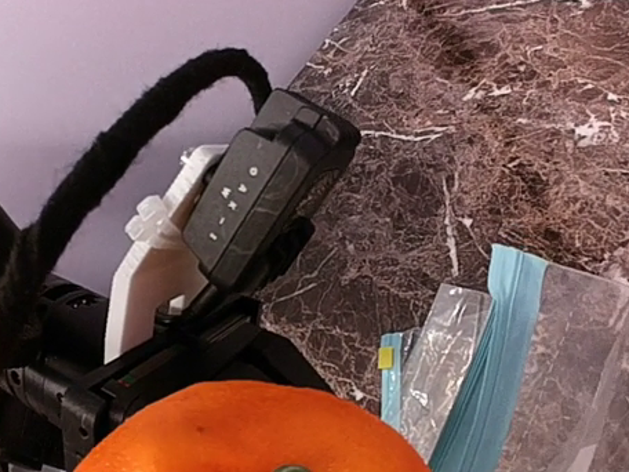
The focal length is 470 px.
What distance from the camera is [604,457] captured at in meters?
0.19

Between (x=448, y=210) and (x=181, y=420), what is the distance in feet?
0.98

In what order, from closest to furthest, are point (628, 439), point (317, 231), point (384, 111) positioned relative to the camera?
point (628, 439) < point (317, 231) < point (384, 111)

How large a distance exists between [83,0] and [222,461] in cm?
57.5

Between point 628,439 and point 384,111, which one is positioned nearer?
point 628,439

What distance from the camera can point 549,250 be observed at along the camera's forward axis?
0.885 feet

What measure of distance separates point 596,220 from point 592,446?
133 mm

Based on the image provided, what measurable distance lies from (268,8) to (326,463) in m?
0.64

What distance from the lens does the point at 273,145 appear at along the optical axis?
11.0cm

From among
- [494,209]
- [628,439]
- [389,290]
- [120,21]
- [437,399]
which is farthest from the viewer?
[120,21]

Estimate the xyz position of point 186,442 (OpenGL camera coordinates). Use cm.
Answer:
(-1.8, -2.9, -6.0)

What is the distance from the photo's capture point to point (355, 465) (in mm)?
64

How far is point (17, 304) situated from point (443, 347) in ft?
0.85

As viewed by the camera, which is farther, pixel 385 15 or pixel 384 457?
pixel 385 15

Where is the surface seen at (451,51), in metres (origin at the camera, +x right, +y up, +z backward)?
(0.135, 0.177, -0.422)

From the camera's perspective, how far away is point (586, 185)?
27.2 cm

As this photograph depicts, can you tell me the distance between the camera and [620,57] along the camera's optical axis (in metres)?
0.29

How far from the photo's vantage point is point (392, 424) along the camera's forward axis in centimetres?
27.3

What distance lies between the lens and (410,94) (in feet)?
1.40

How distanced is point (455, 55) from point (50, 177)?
47.7cm

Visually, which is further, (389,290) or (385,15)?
(385,15)

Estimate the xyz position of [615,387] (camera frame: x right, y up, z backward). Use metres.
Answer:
(0.160, -0.074, -0.205)

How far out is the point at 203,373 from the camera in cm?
12.8
